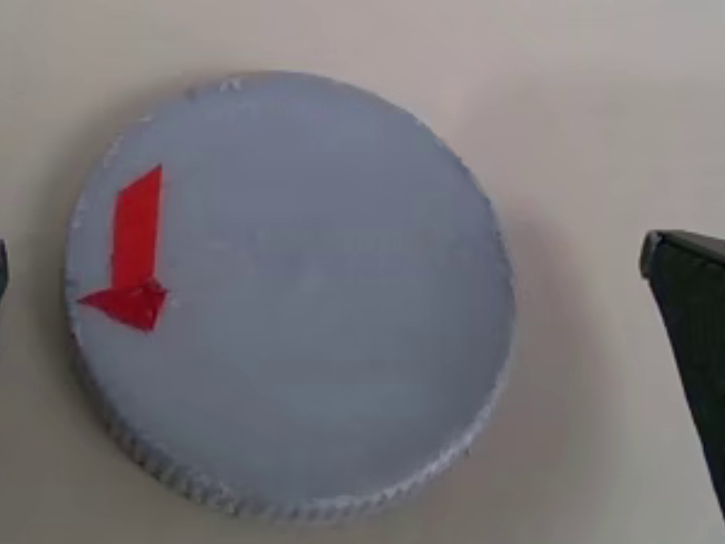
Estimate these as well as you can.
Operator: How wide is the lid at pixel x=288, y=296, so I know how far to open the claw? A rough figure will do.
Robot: 0.05 m
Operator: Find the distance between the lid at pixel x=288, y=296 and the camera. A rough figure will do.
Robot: 0.09 m
